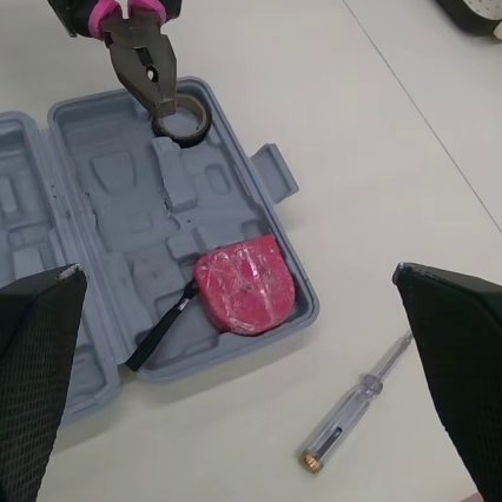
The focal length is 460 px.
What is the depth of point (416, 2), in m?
0.48
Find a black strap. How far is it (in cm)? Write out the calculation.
Pixel: (151, 342)
Opposite edges: (131, 368), (196, 282)
Size in the image = sqrt((196 - 131)**2 + (368 - 282)**2) = 108 px
Real size ~ 6.4 cm
Depth = focal length * real size / size in the image = 460 * 6.4 / 108 = 27.3 cm
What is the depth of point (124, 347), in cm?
25.5
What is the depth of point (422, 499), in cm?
26.8
